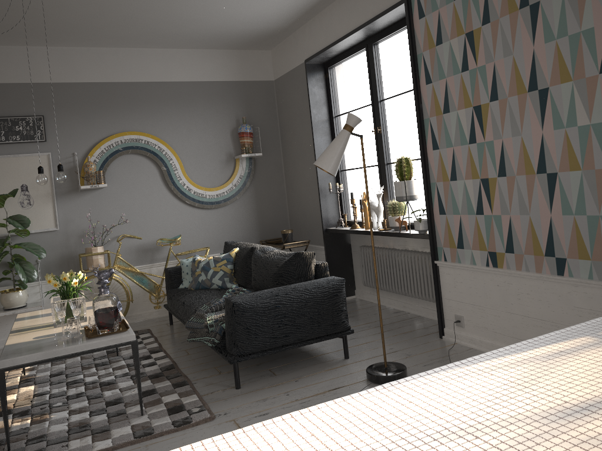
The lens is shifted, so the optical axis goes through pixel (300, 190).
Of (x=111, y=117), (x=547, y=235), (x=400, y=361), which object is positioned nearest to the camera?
(x=547, y=235)

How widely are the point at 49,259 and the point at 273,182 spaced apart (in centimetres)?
261

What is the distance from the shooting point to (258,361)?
12.8ft

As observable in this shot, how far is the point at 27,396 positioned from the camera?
11.9 feet

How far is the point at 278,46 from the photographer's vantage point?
6255mm

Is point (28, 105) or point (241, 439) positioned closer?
point (241, 439)

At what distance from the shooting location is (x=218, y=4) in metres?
4.73

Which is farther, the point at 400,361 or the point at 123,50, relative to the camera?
the point at 123,50

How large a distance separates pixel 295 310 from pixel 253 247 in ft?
4.08

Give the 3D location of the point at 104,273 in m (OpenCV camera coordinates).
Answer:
(-1.19, 0.51, 3.15)

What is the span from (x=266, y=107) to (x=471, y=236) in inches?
137

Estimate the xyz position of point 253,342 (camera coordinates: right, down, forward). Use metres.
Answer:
(-0.31, 0.99, 3.37)

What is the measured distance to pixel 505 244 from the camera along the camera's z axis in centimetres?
335

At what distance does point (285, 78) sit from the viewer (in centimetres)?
617

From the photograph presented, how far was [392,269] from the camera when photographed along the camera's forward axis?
4.87 meters

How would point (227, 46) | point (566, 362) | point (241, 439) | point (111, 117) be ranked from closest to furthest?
point (241, 439), point (566, 362), point (111, 117), point (227, 46)

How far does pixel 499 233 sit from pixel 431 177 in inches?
28.9

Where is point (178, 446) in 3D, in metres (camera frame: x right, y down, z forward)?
(-0.63, 1.32, 2.69)

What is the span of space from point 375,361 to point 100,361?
2.25 meters

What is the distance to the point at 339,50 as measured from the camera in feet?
17.1

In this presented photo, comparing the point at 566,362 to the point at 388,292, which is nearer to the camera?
the point at 566,362

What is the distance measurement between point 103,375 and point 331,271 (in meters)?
2.53

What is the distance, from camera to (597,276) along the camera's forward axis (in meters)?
2.80
